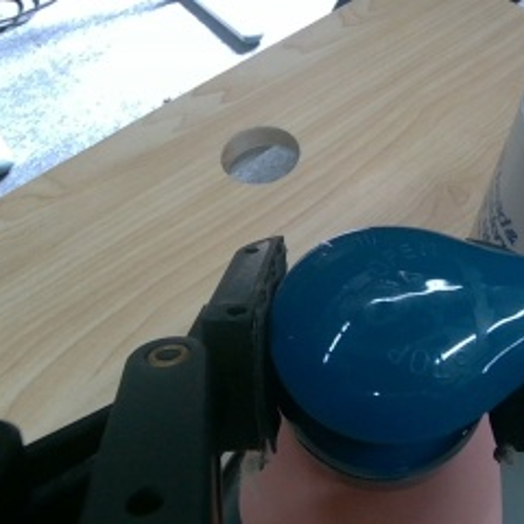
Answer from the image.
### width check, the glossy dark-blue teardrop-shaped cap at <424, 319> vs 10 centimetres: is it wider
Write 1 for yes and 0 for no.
0

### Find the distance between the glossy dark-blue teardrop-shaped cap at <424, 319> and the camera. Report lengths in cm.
7.3 centimetres

